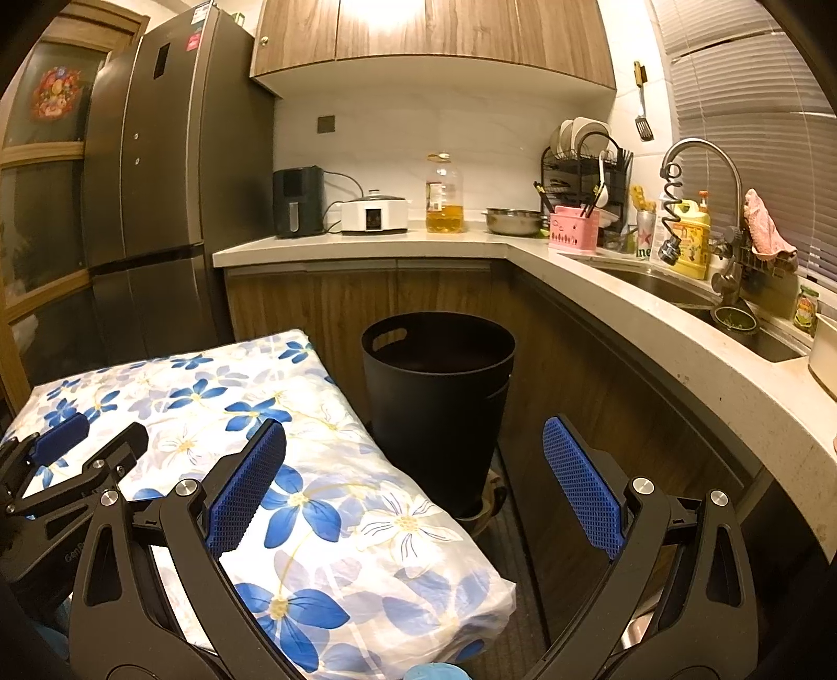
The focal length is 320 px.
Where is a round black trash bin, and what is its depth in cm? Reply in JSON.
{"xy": [437, 414], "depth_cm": 37.7}
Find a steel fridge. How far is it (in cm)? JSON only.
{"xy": [178, 152], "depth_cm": 66.4}
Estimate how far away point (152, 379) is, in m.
0.422
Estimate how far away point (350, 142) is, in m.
1.279
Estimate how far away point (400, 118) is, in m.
1.241
